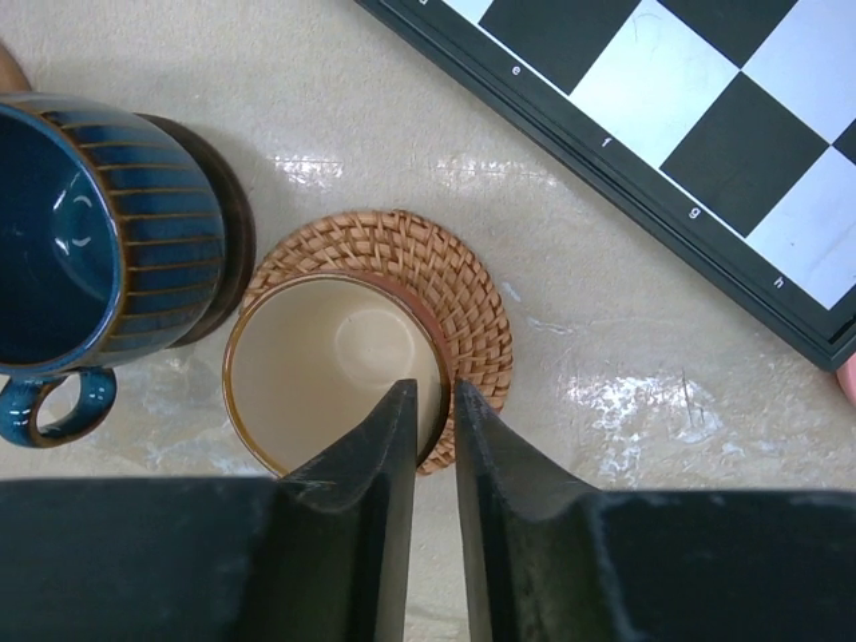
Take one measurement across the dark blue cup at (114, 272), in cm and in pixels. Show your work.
Real span ≈ 9.8 cm
Edge pixels: (114, 109), (114, 399)
Apparent span = 399 − 109 = 290 px
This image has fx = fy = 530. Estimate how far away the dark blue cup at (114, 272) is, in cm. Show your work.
Depth = focal length × real span ÷ apparent span = 530 × 9.8 ÷ 290 = 17.9 cm
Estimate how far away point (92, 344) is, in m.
0.14
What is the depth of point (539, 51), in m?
0.16
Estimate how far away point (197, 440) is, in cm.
22.3
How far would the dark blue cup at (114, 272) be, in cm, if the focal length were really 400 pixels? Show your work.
Depth = focal length × real span ÷ apparent span = 400 × 9.8 ÷ 290 = 13.5 cm
